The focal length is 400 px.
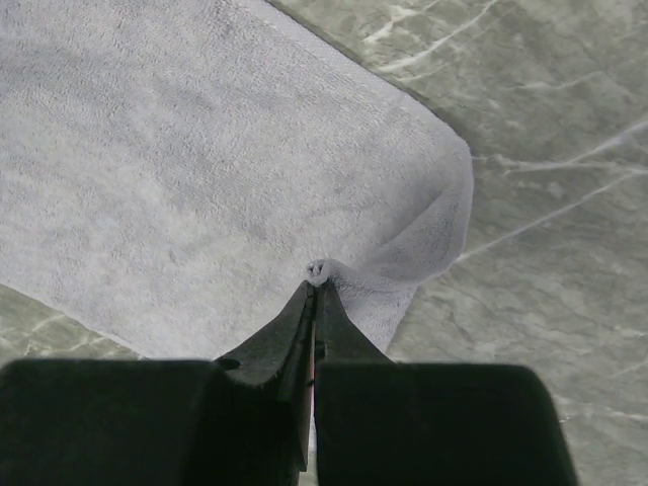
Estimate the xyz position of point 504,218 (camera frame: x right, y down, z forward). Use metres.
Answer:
(0.085, -0.011, 0.196)

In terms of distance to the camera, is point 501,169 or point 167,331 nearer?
point 501,169

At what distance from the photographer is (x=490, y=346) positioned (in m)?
0.242

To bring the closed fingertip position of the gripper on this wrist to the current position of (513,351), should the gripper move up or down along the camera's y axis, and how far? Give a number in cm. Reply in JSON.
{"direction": "down", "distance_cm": 4.9}

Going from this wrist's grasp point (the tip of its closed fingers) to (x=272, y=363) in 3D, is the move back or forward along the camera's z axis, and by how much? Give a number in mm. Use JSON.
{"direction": "back", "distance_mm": 74}

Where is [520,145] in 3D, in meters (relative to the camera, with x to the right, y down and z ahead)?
(0.084, -0.043, 0.176)

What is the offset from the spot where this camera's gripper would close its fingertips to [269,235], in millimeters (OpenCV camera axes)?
(-29, -21, 72)

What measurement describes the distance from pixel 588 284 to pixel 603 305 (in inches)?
0.71

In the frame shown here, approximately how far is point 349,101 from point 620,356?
214 millimetres

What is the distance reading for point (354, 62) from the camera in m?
0.168

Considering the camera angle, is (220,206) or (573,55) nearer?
(573,55)

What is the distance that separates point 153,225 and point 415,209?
0.486 ft

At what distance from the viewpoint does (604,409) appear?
25.7 cm

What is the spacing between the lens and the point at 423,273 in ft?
0.663

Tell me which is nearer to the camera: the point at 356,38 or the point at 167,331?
the point at 356,38

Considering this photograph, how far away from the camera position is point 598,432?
0.882 ft

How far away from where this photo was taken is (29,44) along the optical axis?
18.4cm

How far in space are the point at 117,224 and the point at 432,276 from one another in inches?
7.20

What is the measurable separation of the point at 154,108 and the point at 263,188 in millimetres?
65

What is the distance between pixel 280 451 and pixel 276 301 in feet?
0.600

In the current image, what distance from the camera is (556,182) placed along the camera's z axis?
0.600 ft

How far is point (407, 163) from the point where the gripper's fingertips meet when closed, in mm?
79

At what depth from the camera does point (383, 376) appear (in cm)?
3.3

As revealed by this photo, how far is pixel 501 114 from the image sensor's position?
171 millimetres

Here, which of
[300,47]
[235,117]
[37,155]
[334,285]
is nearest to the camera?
[334,285]

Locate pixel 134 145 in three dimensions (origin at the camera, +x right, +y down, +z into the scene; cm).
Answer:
(-10.2, -4.9, 20.4)

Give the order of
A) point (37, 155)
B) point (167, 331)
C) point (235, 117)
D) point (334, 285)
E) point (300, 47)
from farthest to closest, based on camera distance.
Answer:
point (167, 331) → point (37, 155) → point (235, 117) → point (300, 47) → point (334, 285)
